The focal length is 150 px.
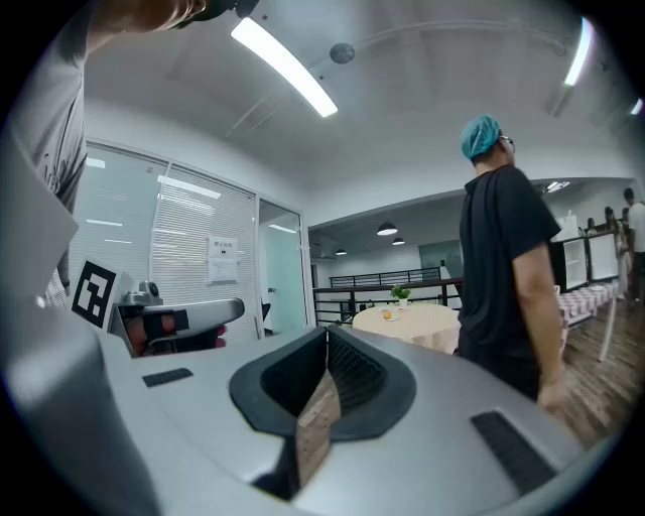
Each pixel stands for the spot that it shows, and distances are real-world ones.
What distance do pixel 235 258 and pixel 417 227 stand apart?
7.434 m

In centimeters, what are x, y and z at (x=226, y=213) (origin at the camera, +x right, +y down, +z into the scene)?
(-116.7, -48.5, 155.8)

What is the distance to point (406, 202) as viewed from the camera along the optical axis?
2.023 m

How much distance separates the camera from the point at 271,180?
7.383ft

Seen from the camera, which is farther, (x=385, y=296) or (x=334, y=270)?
(x=334, y=270)

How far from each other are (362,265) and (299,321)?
20.253 ft

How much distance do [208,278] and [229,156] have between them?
1.642m

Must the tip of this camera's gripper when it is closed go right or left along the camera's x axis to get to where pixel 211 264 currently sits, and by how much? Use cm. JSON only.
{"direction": "left", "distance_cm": 118.0}

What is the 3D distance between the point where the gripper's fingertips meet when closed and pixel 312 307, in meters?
2.626

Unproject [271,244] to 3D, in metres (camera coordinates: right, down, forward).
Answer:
(-1.108, -0.209, 2.977)

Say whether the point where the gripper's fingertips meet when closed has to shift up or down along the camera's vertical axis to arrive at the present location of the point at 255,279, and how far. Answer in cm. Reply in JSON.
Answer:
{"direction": "down", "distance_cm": 25.2}

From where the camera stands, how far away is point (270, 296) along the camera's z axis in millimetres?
2924

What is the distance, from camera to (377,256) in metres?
7.767

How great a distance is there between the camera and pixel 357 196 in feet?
7.860

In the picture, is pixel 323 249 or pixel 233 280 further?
pixel 323 249

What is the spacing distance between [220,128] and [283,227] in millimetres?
1957

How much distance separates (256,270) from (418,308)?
1.941m

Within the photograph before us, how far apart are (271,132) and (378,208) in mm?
2332

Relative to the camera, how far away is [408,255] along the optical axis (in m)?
6.996

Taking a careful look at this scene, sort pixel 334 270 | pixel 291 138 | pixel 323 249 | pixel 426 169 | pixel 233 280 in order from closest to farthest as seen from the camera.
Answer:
pixel 233 280 < pixel 426 169 < pixel 291 138 < pixel 323 249 < pixel 334 270

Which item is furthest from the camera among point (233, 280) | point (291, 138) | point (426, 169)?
point (291, 138)

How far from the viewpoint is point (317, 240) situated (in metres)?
6.114

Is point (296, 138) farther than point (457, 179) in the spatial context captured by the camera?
Yes

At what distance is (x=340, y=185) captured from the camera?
2587 mm

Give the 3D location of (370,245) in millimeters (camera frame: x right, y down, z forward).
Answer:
(2325, -492, 7853)

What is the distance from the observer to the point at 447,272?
5.537 metres

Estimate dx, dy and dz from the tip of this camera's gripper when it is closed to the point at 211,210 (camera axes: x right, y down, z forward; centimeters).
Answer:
(-126.9, -54.7, 131.1)
